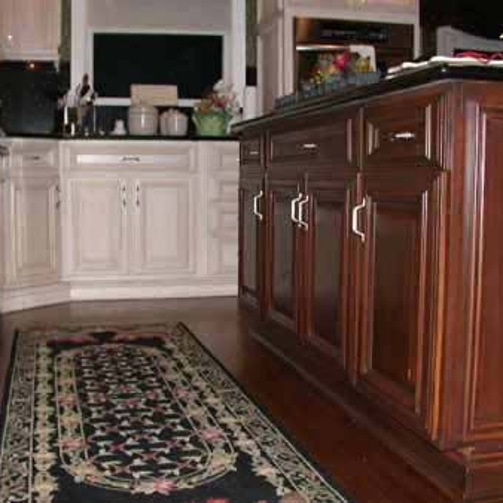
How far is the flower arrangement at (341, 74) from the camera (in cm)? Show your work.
Endpoints: (298, 89), (375, 71)
Physical size ≈ 28.1 cm
Size in the image = √((375 - 298)² + (89 - 71)²) = 79 px
Focal length ≈ 780 px
Depth = focal length × physical size / size in the image = 780 × 28.1 / 79 = 277.4 cm
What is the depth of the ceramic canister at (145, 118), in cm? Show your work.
Endpoints: (143, 104), (143, 136)
Physical size ≈ 20.7 cm
Size in the image = 136 - 104 = 32 px
Depth = focal length × physical size / size in the image = 780 × 20.7 / 32 = 504.6 cm
